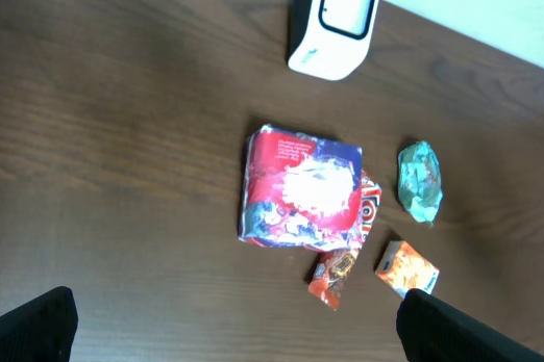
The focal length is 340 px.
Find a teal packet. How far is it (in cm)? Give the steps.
Position in the image: (421, 194)
Edges: (420, 141), (420, 222)
Size in the image = 222 - 141 = 81 px
Real size: about 10.8 cm
Depth = focal length * real size / size in the image = 340 * 10.8 / 81 = 45.3 cm
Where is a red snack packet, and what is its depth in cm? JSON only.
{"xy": [338, 260], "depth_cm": 38.9}
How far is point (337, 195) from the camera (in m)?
0.35
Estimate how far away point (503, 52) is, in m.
0.62
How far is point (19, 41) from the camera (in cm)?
32.3
